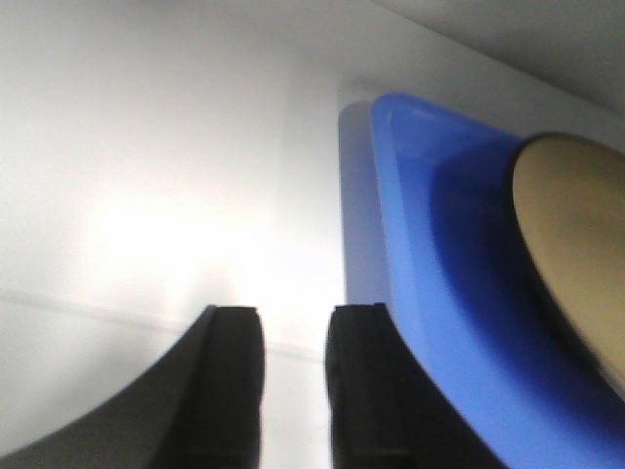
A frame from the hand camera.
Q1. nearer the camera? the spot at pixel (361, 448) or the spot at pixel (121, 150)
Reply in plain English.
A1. Looks like the spot at pixel (361, 448).

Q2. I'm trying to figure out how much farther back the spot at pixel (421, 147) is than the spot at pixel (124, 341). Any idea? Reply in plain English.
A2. The spot at pixel (421, 147) sits 13.3 cm further back.

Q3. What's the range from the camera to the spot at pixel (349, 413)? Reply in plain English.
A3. The depth is 7.1 cm.

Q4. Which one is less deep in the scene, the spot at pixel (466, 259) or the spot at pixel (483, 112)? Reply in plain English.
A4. The spot at pixel (466, 259), by the look of it.

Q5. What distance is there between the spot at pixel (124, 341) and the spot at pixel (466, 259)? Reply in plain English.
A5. Roughly 19.6 cm in a straight line.

